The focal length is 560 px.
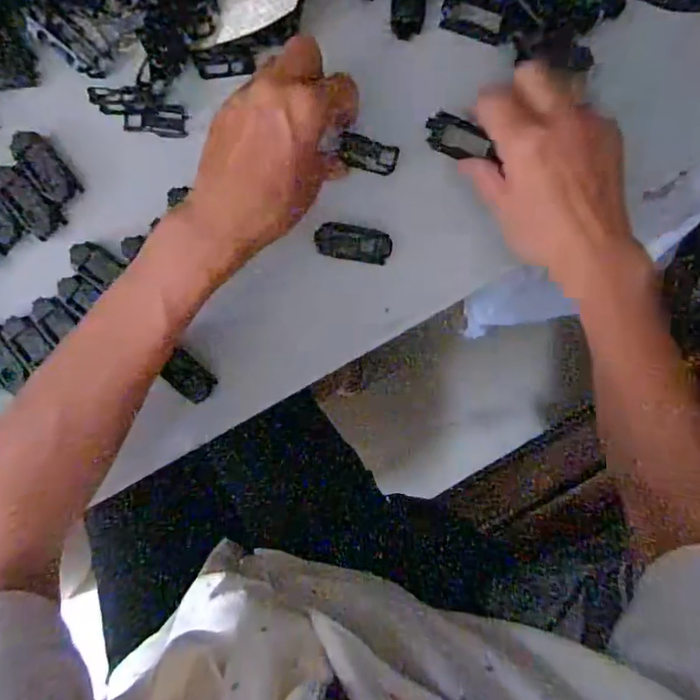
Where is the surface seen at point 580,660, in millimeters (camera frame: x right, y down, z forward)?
(126, 170, 303)

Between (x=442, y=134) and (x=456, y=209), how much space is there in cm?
4.9

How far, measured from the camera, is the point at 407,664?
0.297 m

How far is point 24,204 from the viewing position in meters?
0.360

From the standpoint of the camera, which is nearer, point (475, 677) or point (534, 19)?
point (475, 677)

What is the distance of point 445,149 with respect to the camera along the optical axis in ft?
1.203

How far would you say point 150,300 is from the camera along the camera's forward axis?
0.287 metres

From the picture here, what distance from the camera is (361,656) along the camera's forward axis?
0.295 m

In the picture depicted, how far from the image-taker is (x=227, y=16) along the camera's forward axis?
338 mm

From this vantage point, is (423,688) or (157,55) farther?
(157,55)

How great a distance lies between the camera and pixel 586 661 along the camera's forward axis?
11.92 inches

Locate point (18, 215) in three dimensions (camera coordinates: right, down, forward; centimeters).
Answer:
(-21.5, -8.7, 36.1)

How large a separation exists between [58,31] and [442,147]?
0.253m

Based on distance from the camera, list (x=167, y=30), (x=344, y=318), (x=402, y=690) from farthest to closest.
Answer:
(x=344, y=318) > (x=167, y=30) > (x=402, y=690)

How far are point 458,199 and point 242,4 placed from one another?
0.179 m

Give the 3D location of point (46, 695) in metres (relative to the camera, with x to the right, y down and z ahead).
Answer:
(-0.129, 0.147, 0.237)

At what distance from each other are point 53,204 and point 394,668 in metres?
0.348

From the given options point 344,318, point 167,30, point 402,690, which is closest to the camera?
point 402,690

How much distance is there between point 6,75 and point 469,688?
1.472ft

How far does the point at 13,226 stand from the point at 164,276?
0.487ft

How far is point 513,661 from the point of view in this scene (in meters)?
0.304

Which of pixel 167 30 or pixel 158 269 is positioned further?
pixel 167 30

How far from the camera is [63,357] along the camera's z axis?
0.942ft
